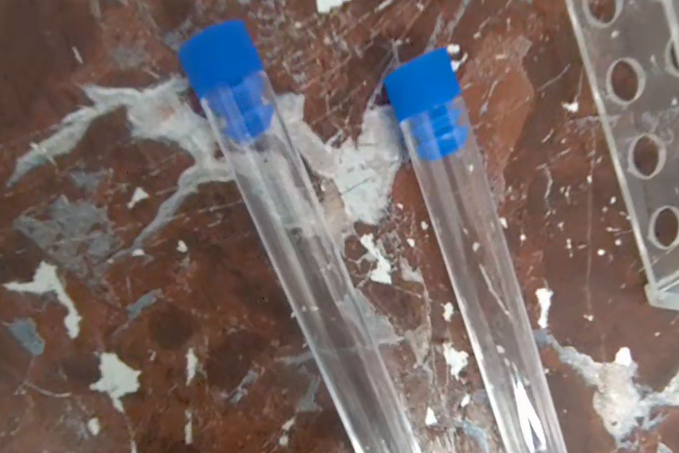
If you number the objects in this photo along a horizontal line so that the outer test tube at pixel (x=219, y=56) gets a larger number than the blue cap at pixel (x=424, y=87), do you start counting from the right or left? Format: JSON
=> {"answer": "right"}
Looking from the camera, where would a wedge on the outer test tube stop it from drifting sideways into the blue cap at pixel (x=424, y=87), left or right? Format: JSON
=> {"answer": "right"}
